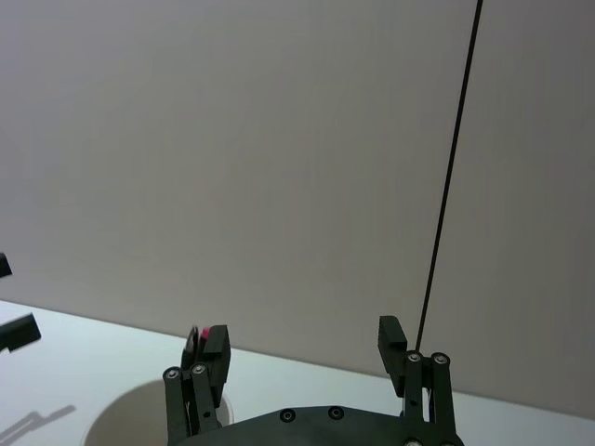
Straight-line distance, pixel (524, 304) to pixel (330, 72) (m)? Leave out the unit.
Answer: 0.290
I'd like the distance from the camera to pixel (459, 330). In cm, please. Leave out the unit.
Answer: 38.3
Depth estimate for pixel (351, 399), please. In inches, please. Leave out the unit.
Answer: 15.4
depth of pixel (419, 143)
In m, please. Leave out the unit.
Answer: 0.329
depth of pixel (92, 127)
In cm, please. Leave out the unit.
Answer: 41.5
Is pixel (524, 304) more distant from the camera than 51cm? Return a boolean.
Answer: False
